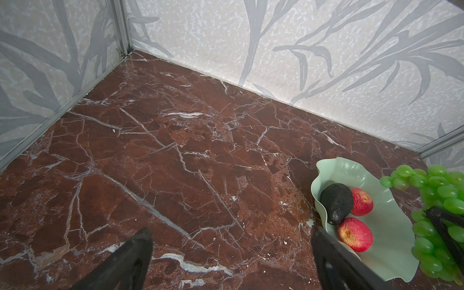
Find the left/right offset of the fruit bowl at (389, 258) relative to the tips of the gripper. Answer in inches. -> 12.2 to the right
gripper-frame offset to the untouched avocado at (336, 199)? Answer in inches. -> 8.7 to the right, then 6.3 down, then 7.5 forward
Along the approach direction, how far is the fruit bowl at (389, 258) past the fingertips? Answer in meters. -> 0.124
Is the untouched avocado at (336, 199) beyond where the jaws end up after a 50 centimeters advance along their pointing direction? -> No
